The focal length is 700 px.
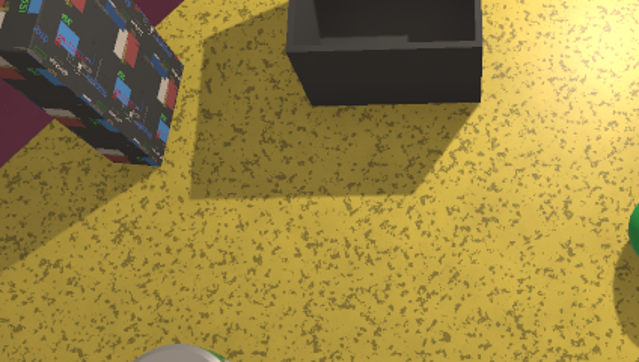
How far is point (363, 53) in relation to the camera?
1.558 feet

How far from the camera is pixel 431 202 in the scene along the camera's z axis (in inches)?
20.10

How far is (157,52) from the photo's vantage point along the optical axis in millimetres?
545

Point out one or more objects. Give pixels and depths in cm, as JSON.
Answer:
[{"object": "box", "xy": [74, 41], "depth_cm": 44.8}, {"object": "bin", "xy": [386, 3], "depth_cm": 57.1}]

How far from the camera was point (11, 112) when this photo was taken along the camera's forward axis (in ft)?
4.547

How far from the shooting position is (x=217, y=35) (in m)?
0.594

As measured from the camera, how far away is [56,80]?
17.24 inches
